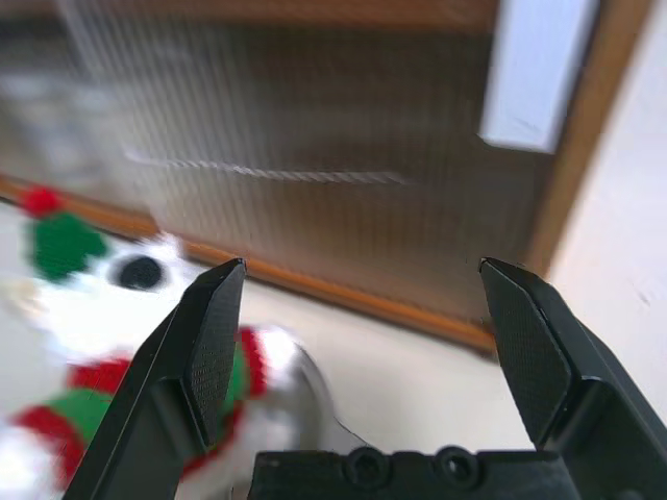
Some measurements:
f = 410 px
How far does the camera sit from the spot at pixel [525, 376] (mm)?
around 82 millimetres
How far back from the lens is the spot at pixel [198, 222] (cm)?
around 26 centimetres
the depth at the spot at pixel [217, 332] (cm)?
around 9 centimetres
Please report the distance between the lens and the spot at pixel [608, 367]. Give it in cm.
around 7 centimetres
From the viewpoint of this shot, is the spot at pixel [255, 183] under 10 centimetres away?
no
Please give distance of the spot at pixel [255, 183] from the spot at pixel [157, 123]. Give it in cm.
around 7 centimetres
